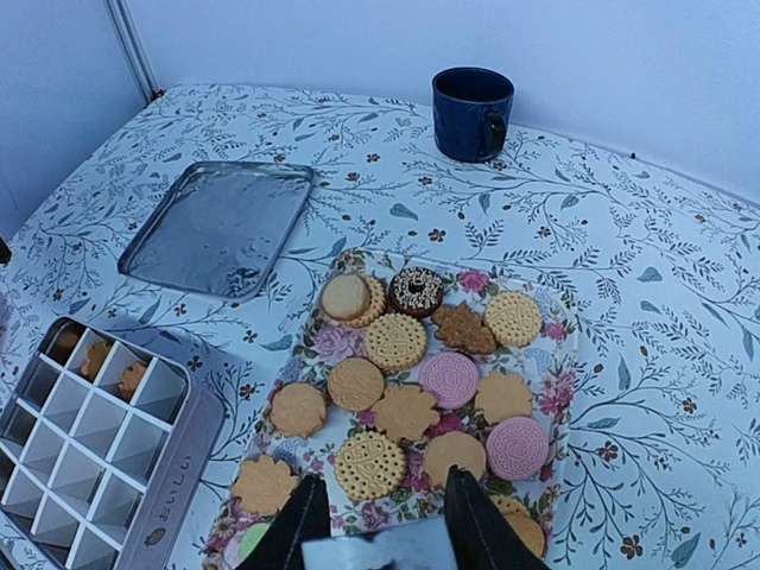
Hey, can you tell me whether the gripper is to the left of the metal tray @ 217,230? no
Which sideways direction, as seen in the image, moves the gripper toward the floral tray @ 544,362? right
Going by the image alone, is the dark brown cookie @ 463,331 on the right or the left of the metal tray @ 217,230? right
